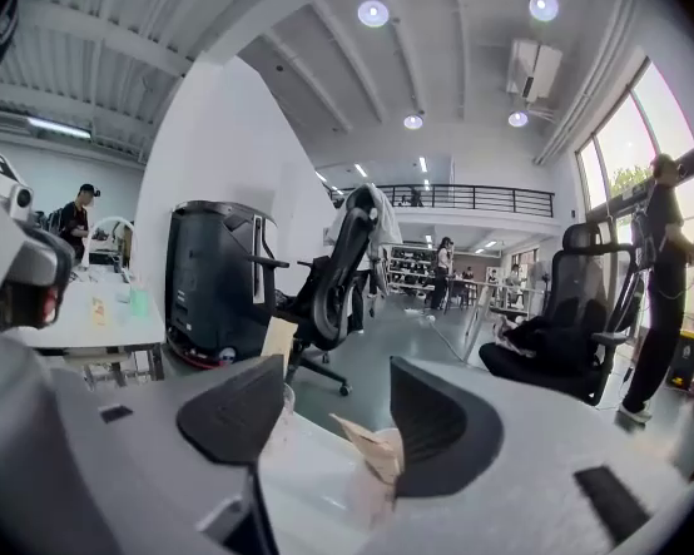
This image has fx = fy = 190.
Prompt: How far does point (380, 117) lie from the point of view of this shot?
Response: The camera is 482.4 centimetres from point (380, 117).

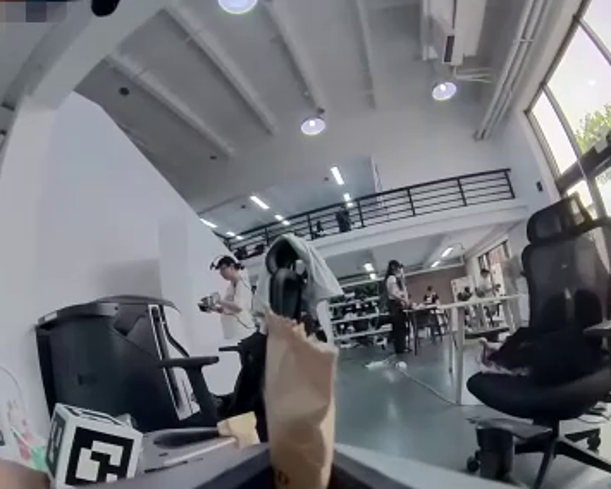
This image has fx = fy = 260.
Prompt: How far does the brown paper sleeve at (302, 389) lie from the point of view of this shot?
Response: The camera is 6.9 centimetres from the brown paper sleeve at (302, 389).

